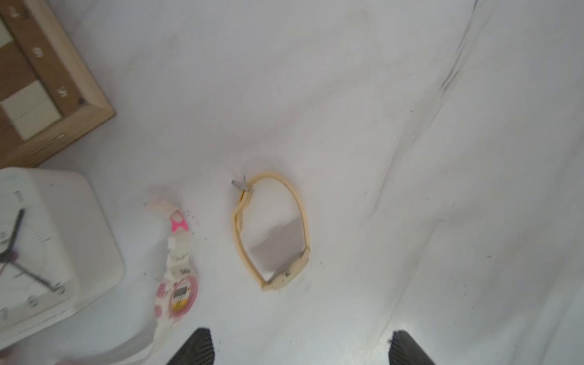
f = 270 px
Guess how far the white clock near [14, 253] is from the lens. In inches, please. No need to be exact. Maybe 6 inches.
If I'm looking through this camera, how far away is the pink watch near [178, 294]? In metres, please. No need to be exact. Estimated at 0.18 metres.
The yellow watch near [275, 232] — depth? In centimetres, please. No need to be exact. Approximately 20 centimetres.
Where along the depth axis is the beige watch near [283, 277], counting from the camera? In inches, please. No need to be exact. Estimated at 7 inches.
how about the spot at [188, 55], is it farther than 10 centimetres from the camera Yes
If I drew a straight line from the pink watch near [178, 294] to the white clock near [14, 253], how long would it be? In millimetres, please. I'd say 93 millimetres.
